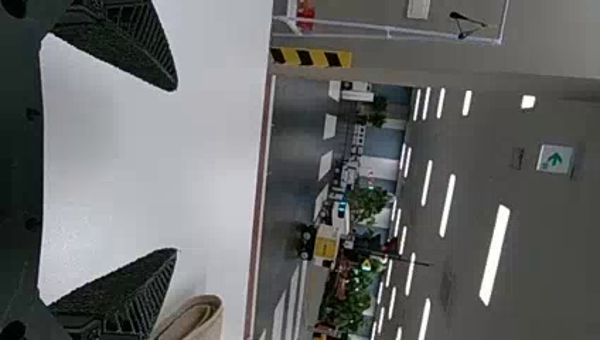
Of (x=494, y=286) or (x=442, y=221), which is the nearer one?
(x=494, y=286)

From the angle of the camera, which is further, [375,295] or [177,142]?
[375,295]

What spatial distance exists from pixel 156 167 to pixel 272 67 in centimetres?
214.2

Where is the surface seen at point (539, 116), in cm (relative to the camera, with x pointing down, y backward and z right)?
(-54.0, -315.9, 249.6)

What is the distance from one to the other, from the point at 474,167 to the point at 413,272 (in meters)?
4.138

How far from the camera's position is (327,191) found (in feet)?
27.563

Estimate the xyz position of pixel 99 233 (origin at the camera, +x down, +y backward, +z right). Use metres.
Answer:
(0.048, -0.228, -0.150)

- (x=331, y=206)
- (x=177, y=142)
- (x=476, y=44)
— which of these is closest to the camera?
(x=177, y=142)

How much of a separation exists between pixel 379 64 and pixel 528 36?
31.81 inches

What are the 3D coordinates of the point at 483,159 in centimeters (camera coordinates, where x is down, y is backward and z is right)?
(-14.1, -459.7, 276.4)

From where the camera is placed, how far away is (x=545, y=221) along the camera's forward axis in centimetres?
280.6

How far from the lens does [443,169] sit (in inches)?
266.83

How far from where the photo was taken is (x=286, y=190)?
427.3 cm

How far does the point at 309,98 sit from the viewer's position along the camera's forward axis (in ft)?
15.890

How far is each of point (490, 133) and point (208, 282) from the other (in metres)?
5.017

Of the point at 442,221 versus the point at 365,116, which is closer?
the point at 442,221

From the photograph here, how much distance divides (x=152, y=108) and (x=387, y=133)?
14.043 metres

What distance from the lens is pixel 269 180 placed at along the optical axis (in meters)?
3.487

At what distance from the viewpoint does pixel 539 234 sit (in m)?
2.858

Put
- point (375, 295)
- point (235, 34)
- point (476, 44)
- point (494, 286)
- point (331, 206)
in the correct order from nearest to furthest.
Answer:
point (235, 34)
point (476, 44)
point (494, 286)
point (331, 206)
point (375, 295)

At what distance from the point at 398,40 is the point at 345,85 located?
23.567 ft

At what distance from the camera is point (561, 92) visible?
2055 millimetres

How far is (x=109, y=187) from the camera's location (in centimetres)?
23.1
